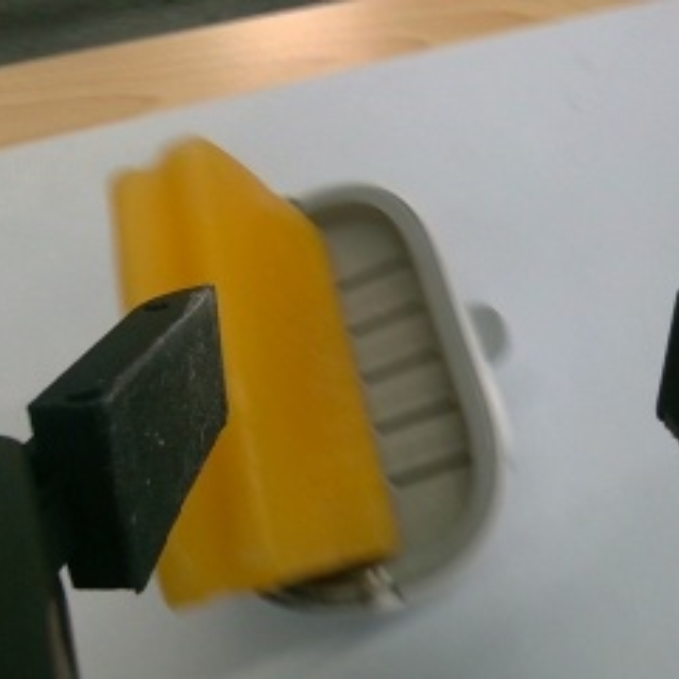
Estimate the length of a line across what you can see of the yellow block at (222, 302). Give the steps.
True size ≈ 11.3 cm
Edges: (187, 142), (285, 583)
Size in pixels = √((285 - 187)² + (583 - 142)²) = 452 px
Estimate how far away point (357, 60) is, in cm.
29.1
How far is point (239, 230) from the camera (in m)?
0.164
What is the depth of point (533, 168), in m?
0.277
